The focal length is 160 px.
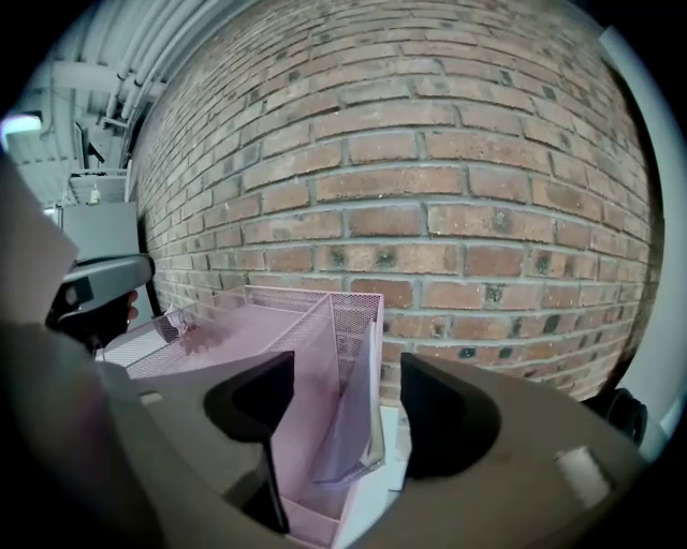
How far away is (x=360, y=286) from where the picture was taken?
0.275 m

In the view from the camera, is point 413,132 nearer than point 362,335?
Yes

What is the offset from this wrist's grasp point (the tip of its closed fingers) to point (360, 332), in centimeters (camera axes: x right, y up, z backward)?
(3.6, -5.7, -18.8)

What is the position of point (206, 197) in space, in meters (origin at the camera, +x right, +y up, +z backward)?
(-0.384, 0.214, -0.345)

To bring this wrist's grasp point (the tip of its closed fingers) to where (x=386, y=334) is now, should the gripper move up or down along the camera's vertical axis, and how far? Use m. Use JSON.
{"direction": "down", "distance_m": 0.055}

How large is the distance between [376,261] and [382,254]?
0.015 meters

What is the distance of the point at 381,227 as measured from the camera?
24.2cm

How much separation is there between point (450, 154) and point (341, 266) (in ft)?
0.812

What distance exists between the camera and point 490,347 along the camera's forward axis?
22.8 cm

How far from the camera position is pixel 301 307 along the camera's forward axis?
320mm

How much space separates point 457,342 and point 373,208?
276 mm

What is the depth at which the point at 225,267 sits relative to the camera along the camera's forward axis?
0.372 metres

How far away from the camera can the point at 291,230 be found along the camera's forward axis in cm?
28.8

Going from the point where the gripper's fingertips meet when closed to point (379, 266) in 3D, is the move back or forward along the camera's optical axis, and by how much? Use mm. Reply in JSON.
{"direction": "forward", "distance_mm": 151}

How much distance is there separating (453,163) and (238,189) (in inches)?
16.47

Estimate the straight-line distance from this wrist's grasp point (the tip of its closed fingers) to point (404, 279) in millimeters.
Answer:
182

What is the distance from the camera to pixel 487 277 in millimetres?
208

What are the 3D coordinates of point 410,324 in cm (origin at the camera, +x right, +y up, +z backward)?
(11.4, -8.6, -26.4)

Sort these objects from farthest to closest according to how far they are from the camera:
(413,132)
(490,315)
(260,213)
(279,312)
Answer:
(279,312), (260,213), (490,315), (413,132)

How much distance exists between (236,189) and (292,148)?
166mm

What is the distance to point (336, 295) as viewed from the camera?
0.942 feet

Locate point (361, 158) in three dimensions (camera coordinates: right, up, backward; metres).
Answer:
(0.026, 0.183, -0.222)

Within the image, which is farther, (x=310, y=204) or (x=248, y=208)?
(x=248, y=208)

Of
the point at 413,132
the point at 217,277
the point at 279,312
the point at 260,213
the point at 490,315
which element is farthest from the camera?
the point at 217,277

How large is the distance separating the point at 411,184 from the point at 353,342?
0.293 meters

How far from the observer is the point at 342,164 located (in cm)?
23.3
